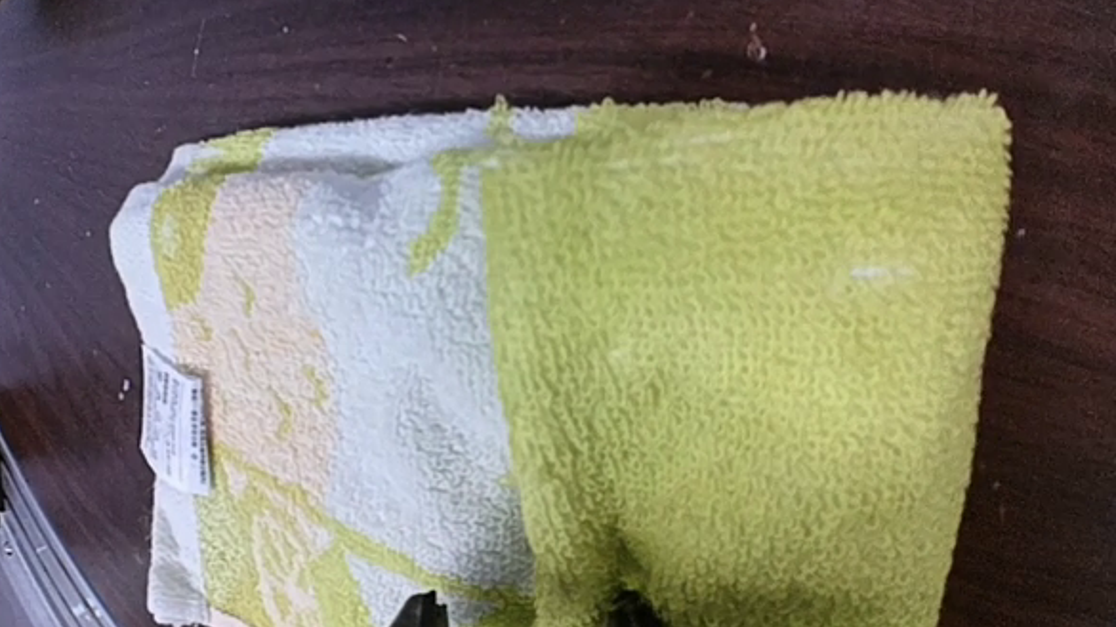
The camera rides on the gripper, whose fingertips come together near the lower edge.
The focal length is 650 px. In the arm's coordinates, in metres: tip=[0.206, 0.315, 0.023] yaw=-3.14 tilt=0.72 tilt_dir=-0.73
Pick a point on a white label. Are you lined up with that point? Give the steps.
White label: at (174, 420)
Spot straight below the gripper: (525, 622)
Error right in the image ≈ -0.097 m
Error up in the image ≈ 0.022 m
Image right, in the arm's axes = (cos(yaw), sin(yaw)) = (cos(-3.14), sin(-3.14)) = (-1.000, -0.002)
Image up, in the arm's axes = (-sin(yaw), cos(yaw)) = (0.002, -1.000)
Move = error right × image right + error up × image up = -0.097 × (-1.000, -0.002) + 0.022 × (0.002, -1.000) = (0.097, -0.022) m
New position = tip + move = (0.206, 0.315) + (0.097, -0.022) = (0.303, 0.293) m
Distance to move = √(0.097² + (-0.022)²) = 0.099 m
Lined up (within 0.02 m)? 0.099 ≥ 0.02, so no
